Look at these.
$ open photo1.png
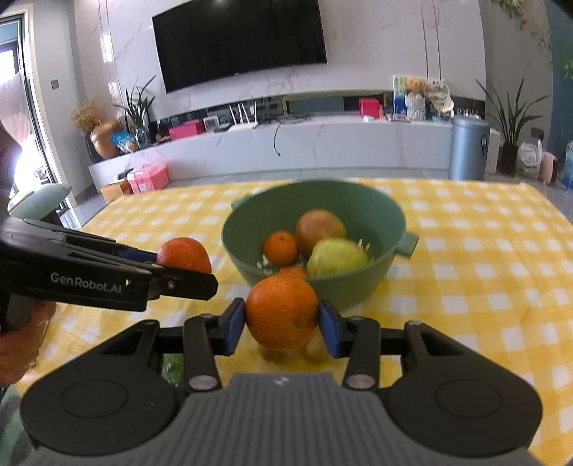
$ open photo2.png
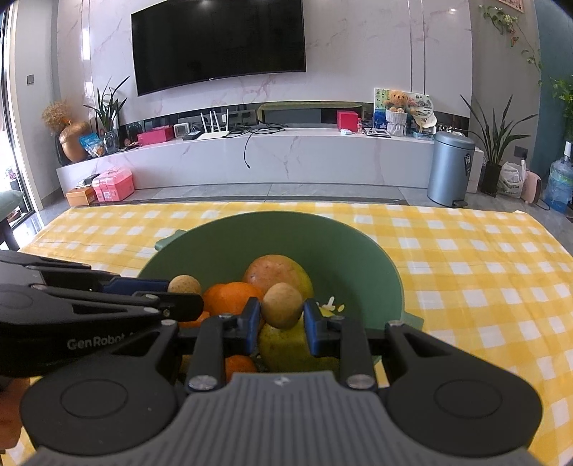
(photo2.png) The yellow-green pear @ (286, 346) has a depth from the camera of six inches.
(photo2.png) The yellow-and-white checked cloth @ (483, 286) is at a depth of ten inches.
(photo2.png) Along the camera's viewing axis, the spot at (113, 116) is sixty-six inches out.
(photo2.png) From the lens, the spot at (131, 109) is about sixty-seven inches away.
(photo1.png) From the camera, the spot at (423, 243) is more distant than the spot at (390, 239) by two inches.
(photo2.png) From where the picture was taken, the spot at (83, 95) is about sixty-three inches away.
